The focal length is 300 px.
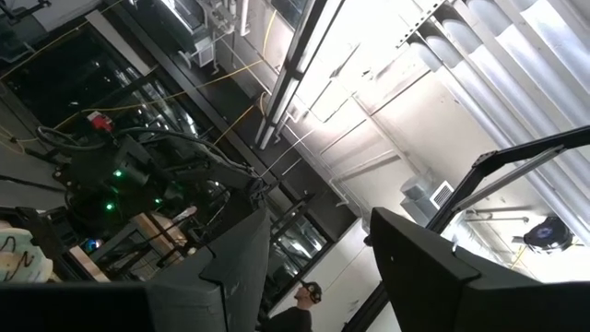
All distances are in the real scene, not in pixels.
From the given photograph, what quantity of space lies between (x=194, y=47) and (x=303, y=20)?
2.836m

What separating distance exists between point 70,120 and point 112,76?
2.671 ft

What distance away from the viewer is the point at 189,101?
173.90 inches

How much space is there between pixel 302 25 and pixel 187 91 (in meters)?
3.065

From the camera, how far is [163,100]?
4319 millimetres

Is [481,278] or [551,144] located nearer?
[481,278]

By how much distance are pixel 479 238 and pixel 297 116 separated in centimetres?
259.0

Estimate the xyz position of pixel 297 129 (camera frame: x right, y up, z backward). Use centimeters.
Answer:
(0.6, 57.2, -436.6)

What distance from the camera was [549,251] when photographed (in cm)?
219.5

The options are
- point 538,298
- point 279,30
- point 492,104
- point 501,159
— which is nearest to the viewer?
point 538,298

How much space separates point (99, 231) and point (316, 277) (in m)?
3.956

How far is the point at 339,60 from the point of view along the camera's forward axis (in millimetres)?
2661

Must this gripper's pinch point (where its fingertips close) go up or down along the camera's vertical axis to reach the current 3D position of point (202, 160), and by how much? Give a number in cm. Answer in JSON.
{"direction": "up", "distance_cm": 3.2}

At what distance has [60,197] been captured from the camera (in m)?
3.197

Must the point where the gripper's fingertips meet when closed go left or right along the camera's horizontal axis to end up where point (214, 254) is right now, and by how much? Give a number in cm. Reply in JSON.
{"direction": "left", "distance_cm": 2.9}

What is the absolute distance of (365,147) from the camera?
3.509m

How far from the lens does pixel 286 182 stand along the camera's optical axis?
15.144ft

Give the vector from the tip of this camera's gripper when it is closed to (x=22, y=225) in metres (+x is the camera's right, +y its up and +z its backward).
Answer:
(-0.590, -0.101, -0.516)

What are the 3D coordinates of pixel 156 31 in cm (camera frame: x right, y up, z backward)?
(-210.2, 204.7, -442.8)

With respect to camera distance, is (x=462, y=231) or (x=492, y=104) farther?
(x=462, y=231)

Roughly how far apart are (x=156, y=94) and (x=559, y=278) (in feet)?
16.532

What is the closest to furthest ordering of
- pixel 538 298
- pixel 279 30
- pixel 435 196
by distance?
1. pixel 538 298
2. pixel 435 196
3. pixel 279 30

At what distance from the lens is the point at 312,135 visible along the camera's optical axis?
421.5 cm

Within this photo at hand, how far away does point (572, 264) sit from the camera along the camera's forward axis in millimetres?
2307

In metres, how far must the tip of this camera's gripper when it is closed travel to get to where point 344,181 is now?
4.430

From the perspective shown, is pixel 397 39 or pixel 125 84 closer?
pixel 397 39

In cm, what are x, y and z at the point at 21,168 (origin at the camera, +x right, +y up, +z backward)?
(-276.4, 0.5, -296.7)
